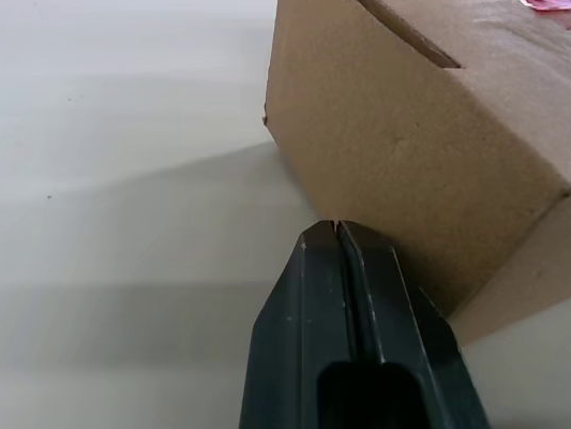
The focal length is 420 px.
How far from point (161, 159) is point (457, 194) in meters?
0.094

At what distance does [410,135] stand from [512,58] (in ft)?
0.077

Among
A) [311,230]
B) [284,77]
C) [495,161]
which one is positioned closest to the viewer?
[495,161]

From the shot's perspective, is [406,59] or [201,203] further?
[201,203]

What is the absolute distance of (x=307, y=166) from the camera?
4.59 inches

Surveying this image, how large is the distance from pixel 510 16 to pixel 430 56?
3.4 cm

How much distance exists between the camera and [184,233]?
11.3 cm

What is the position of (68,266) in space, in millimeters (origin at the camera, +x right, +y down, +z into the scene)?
(-52, 13, 104)

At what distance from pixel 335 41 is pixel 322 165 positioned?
3.0 centimetres

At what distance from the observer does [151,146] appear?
135 mm

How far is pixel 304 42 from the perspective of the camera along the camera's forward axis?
3.96 inches

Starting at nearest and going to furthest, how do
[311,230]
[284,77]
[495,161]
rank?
[495,161]
[311,230]
[284,77]

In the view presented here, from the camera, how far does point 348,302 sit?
66mm

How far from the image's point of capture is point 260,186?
0.414 ft

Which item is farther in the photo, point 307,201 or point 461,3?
point 307,201

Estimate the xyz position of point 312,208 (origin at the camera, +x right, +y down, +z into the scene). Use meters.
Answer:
(0.008, -0.002, 0.121)

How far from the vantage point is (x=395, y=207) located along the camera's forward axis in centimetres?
8.0

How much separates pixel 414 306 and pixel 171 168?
0.088 metres

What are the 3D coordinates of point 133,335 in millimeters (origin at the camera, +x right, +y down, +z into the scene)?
(-33, 26, 94)

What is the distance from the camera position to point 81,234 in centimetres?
11.1

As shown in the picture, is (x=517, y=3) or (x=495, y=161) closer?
(x=495, y=161)

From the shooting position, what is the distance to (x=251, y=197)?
12.3 centimetres
